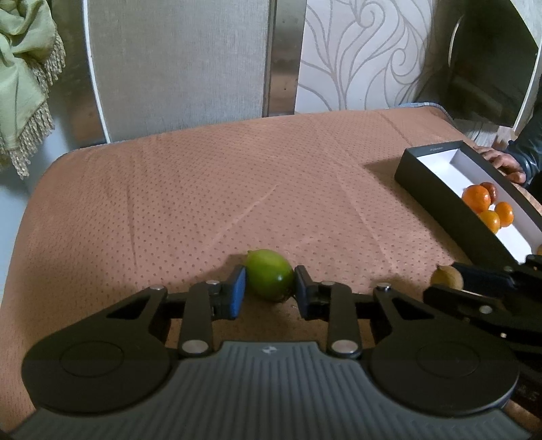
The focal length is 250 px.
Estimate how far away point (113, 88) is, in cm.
29.7
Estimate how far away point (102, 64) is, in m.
0.263
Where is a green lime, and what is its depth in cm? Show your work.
Position in the image: (269, 275)
Edge pixels: (266, 249), (273, 301)
Span in pixels = √((273 - 266)² + (301 - 249)²) = 52 px
Physical span ≈ 3.2 cm
Depth = focal length · physical span / span in pixels = 250 · 3.2 / 52 = 15.4 cm
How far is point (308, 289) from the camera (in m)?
0.112
